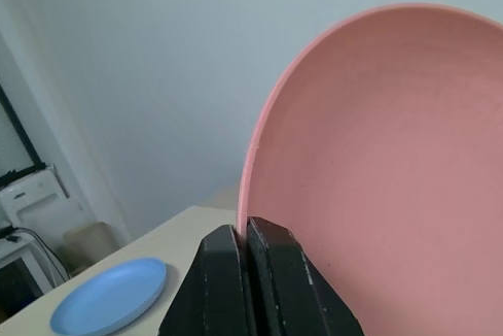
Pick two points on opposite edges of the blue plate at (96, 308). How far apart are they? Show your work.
Actual span ≈ 19.3 cm
Edge pixels: (54, 332), (166, 270)
Apparent span = √((166 − 54)² + (332 − 270)²) = 128 px
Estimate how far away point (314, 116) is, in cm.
12.4
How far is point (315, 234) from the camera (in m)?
0.120
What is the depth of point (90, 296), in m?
0.698
